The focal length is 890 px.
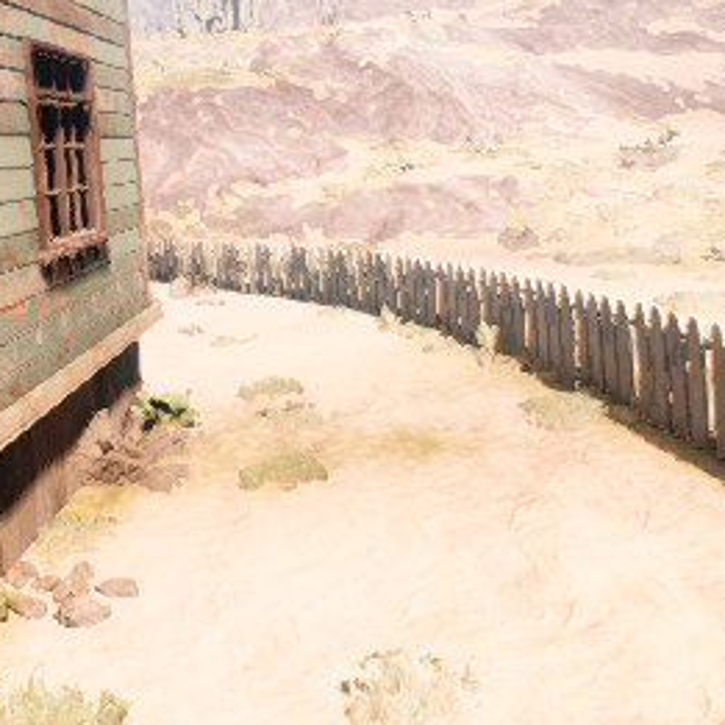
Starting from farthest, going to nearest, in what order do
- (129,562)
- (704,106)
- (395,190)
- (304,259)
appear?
(704,106), (395,190), (304,259), (129,562)

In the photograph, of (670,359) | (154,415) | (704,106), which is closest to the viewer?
(670,359)

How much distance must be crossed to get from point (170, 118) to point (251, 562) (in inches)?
966

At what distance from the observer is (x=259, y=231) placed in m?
23.4

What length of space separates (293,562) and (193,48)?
32739 millimetres

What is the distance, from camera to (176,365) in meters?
10.7

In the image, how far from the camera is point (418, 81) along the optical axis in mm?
31298

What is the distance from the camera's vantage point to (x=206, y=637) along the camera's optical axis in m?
4.82

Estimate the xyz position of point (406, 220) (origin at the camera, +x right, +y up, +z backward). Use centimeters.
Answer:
(99, 362, -2239)

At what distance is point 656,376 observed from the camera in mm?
7969

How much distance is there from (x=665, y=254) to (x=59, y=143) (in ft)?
44.2

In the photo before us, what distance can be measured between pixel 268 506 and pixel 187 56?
31.1 meters

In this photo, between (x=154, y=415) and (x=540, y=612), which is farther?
(x=154, y=415)

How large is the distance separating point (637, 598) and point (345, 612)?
1.53m

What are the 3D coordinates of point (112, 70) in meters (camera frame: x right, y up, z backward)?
(-2.23, 2.61, -7.42)

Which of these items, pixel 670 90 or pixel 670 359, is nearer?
pixel 670 359

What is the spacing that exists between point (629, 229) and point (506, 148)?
22.8ft

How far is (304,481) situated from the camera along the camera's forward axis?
695 centimetres

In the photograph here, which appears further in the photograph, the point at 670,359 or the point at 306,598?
the point at 670,359

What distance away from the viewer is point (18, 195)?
17.5 feet

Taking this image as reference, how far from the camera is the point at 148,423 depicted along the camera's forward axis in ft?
27.8

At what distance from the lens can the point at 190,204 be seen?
2481 centimetres

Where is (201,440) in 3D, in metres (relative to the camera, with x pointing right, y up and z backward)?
(-1.42, -0.63, -7.73)
